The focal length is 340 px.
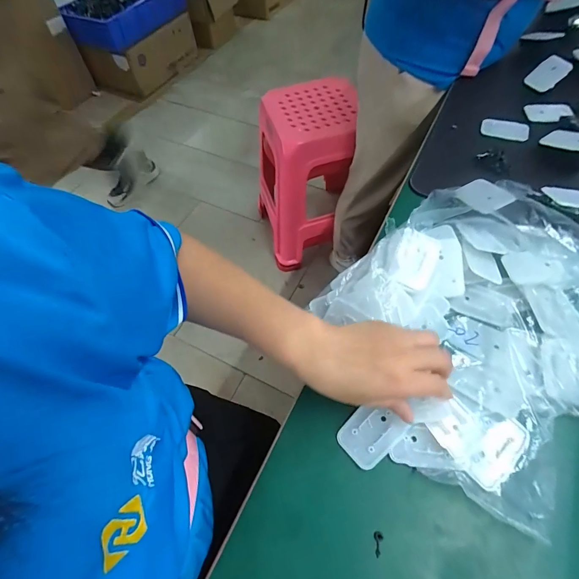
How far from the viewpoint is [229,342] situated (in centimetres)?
114.9

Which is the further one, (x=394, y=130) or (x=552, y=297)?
(x=394, y=130)

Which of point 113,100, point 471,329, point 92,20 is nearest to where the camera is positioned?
point 471,329

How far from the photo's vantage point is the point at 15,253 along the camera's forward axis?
14.3 cm

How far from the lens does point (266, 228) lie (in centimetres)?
147.7

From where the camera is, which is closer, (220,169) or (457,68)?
(457,68)

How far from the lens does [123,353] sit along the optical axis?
0.20 m

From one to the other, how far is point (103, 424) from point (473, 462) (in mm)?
299

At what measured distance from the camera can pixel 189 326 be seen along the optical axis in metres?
1.17

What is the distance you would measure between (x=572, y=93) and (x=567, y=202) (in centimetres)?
29.6

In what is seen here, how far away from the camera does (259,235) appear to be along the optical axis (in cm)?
150.1

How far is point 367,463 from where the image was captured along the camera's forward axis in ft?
1.01

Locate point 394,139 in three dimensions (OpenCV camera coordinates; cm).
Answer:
(24.5, -35.2, 78.7)

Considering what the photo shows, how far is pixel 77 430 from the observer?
0.16 metres

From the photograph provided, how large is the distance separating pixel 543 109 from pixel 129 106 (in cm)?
217.5

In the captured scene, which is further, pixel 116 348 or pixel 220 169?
pixel 220 169

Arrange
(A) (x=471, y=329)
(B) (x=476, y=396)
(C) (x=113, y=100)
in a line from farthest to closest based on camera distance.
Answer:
(C) (x=113, y=100) → (A) (x=471, y=329) → (B) (x=476, y=396)

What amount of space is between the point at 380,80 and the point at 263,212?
772mm

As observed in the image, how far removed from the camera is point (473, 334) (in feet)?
1.17

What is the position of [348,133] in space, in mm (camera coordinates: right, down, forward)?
(156, -414, 893)

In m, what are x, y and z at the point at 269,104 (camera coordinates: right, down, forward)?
(-0.060, -0.542, 0.985)

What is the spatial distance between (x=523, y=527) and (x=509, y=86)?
0.66 meters

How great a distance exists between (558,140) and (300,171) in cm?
61.6
